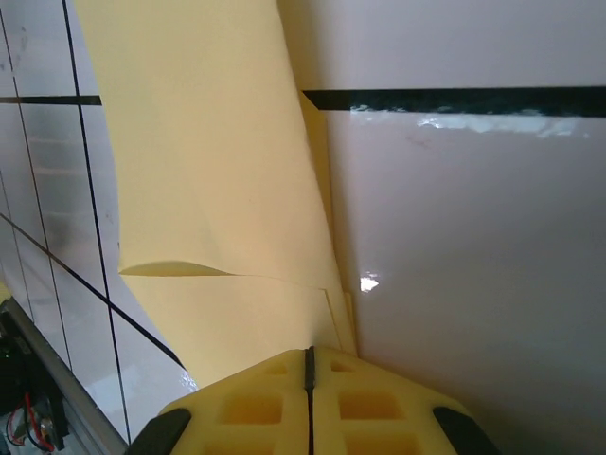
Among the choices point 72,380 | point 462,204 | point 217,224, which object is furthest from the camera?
point 72,380

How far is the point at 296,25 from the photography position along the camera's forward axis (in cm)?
7.8

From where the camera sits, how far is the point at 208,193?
10.8 cm

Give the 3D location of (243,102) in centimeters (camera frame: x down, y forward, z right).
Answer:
(-3.1, 8.9, -1.4)

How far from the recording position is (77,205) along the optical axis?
0.643ft

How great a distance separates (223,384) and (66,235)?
19.5 cm

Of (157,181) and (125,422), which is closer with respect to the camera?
(157,181)

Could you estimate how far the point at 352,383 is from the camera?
2.81 inches

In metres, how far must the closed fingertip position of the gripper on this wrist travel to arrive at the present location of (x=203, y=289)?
0.048

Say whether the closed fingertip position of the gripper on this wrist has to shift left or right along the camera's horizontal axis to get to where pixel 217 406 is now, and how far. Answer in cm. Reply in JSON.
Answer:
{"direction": "left", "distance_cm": 1.7}

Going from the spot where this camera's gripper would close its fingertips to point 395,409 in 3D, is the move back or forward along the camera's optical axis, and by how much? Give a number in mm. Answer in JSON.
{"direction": "back", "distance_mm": 26}

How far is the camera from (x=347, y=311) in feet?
0.276

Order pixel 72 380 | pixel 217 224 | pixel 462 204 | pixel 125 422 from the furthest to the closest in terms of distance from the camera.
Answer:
pixel 72 380 > pixel 125 422 > pixel 217 224 > pixel 462 204

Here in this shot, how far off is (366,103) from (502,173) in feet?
0.091

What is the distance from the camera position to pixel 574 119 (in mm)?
51

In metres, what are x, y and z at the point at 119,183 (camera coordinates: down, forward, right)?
(-0.019, 0.146, -0.072)

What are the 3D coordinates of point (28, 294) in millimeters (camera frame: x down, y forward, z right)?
(58, 340, -251)

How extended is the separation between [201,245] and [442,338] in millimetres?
76

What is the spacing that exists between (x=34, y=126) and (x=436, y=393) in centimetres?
25.1

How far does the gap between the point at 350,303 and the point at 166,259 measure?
0.256 feet

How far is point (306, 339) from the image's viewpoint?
0.306ft

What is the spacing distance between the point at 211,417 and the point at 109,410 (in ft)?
0.744

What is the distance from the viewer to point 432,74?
2.43 inches

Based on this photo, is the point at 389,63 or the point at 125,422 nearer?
the point at 389,63

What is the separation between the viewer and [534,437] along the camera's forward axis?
63 millimetres

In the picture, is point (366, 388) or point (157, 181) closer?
point (366, 388)

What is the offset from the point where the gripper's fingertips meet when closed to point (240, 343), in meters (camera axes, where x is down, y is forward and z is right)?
(0.000, 0.022, -0.021)
